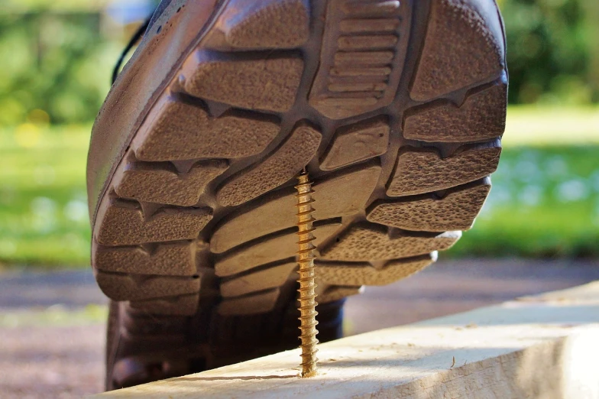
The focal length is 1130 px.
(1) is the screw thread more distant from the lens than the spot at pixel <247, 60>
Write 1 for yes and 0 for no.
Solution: 1
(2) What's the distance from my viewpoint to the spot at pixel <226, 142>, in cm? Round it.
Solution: 26
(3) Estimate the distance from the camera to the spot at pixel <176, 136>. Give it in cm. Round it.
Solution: 26
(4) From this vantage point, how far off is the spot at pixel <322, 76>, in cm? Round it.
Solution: 25
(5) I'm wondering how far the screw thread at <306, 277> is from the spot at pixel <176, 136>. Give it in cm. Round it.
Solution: 6
